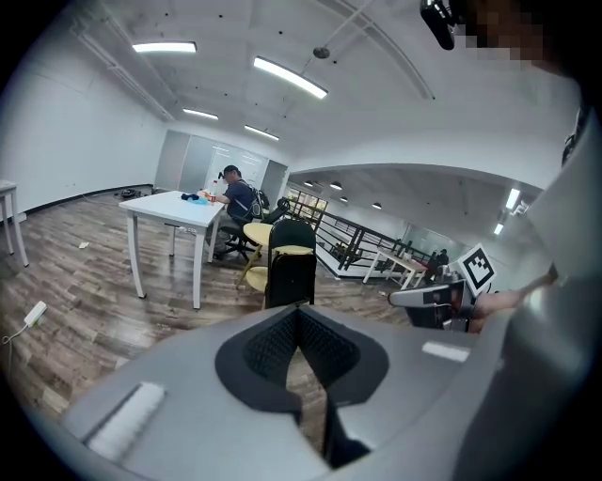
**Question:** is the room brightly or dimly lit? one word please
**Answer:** brightly

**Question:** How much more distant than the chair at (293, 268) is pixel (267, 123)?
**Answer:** 3.43 metres

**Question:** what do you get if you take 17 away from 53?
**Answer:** 53 minus 17 is 36.

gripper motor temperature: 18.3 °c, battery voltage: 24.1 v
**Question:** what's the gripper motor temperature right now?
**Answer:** 18.3 °c

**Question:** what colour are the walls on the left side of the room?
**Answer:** white

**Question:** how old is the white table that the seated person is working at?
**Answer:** i can't tell the table's age from a photo.

